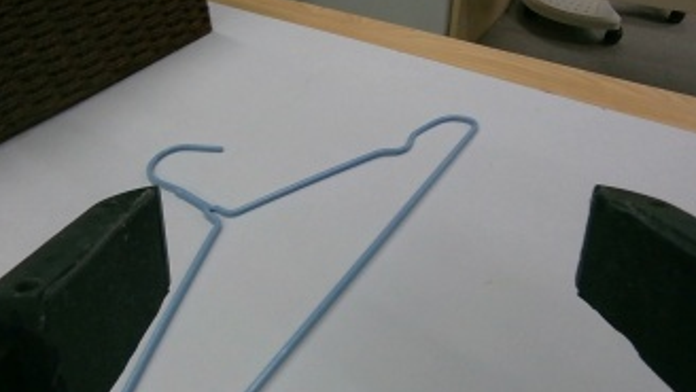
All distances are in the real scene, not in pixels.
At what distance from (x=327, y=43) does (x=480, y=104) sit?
18.9 centimetres

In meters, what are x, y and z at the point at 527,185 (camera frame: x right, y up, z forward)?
(0.127, 0.008, 0.331)

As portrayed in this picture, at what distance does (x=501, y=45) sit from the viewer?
1690 millimetres

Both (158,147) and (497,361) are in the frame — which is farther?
(158,147)

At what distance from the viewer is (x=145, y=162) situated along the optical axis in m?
0.365

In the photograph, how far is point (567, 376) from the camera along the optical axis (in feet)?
0.770

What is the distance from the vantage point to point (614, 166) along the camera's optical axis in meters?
0.343

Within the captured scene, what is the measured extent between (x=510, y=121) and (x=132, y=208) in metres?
0.358

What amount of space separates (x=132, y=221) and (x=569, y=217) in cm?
29.4

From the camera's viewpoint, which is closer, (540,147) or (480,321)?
(480,321)

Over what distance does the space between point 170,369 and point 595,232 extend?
0.731 ft

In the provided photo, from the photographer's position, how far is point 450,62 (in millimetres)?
493

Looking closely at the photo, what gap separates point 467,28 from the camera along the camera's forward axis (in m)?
1.595

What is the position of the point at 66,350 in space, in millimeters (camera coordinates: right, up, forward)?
(-38, -21, 62)

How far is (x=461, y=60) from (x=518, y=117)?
13.5 cm

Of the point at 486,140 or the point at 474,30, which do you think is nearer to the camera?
the point at 486,140

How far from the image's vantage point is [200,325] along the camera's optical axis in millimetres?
260

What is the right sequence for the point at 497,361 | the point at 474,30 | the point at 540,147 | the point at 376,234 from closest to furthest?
1. the point at 497,361
2. the point at 376,234
3. the point at 540,147
4. the point at 474,30

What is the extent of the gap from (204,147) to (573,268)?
0.919 feet

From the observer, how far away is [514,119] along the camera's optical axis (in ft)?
1.272

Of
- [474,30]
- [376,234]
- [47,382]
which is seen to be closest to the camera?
[47,382]

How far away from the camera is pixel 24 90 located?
0.382 metres

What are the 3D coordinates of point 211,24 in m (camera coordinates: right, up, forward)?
(-0.167, 0.210, 0.547)
